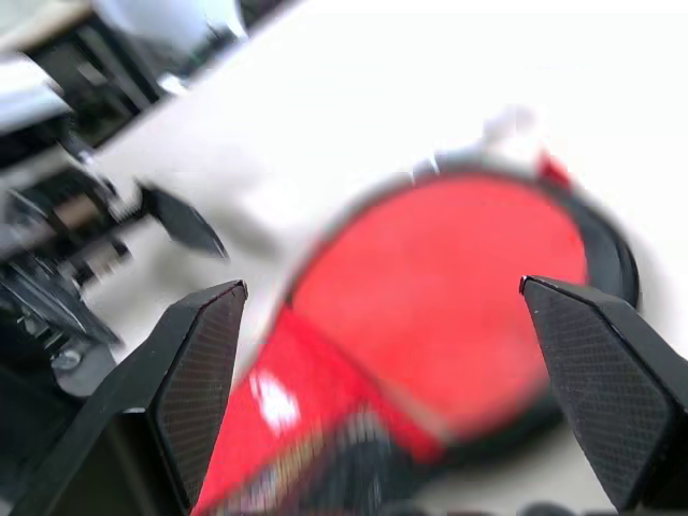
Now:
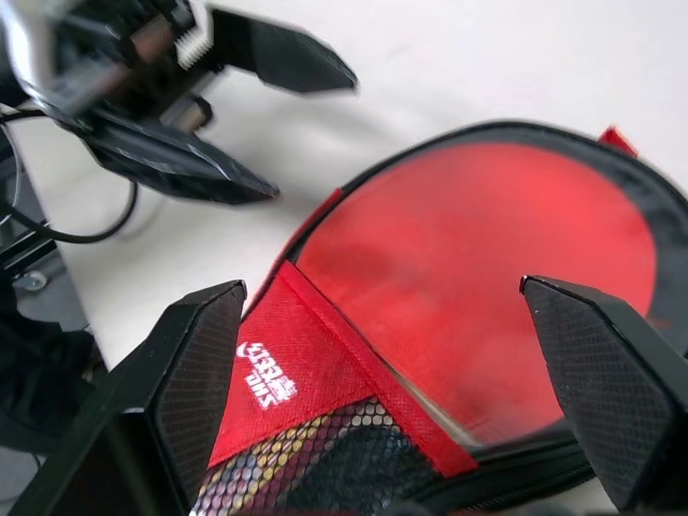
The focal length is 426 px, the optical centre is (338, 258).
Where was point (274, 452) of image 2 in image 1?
[286, 467]
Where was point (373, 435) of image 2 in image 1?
[368, 442]
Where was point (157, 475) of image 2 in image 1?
on the gripper
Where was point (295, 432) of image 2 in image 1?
[303, 448]
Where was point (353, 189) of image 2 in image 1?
[335, 238]
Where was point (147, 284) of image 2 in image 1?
hidden
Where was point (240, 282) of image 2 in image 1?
on the gripper
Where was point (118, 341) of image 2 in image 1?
hidden
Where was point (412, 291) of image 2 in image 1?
[391, 319]
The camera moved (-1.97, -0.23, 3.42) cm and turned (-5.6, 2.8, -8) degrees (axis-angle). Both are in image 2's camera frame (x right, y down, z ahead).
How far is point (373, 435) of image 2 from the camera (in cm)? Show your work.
Same point in image 1: (368, 442)
Lens distortion: small
Corrected for the turn = (368, 442) rotated by (5.6, -2.8, 8) degrees = (324, 395)
Shift in x = 324 − 373 = -49 px
Pixels from centre = 324 − 338 = -14 px
Depth = (focal length × move right − pixels from centre × move ahead) / shift = (426 × (-1.97) − (-14) × 3.42) / (-49) = (-839.22 − (-47.88)) / (-49) = -791.34 / (-49) = 16.1 cm
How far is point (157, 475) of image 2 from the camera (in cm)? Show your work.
Same point in image 1: it moves with the camera, so can't triangulate
Depth by eye ≈ 6.2 cm
